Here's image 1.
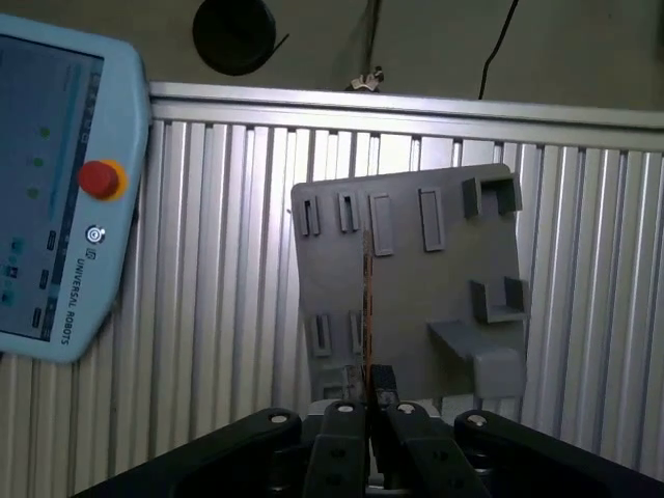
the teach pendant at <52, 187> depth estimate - 36.3 cm
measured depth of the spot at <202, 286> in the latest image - 39.6 cm
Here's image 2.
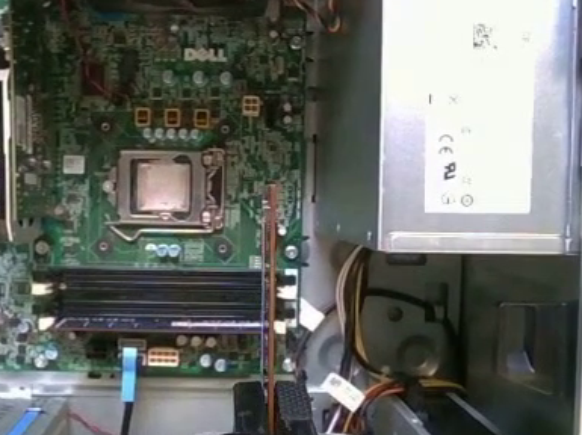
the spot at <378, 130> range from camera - 24.4 cm
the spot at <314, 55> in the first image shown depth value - 118.0 cm
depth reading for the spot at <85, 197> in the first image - 35.9 cm
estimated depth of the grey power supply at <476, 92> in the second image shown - 24.5 cm
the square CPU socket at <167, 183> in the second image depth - 36.6 cm
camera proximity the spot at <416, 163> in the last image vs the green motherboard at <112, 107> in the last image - the spot at <416, 163> in the last image
